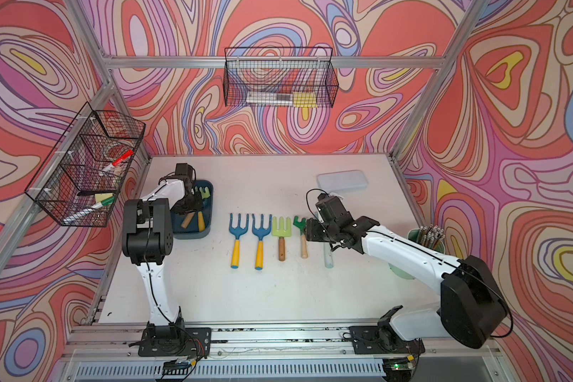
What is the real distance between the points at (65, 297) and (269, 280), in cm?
60.4
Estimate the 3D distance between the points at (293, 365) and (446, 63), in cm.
108.2
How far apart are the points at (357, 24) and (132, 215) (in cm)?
88.4
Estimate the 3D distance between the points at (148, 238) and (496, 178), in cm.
92.5
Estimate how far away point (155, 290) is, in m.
0.601
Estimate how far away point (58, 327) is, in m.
0.722
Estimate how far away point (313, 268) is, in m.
0.892
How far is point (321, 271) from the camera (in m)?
0.885
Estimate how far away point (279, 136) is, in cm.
119.9
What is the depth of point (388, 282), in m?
0.860
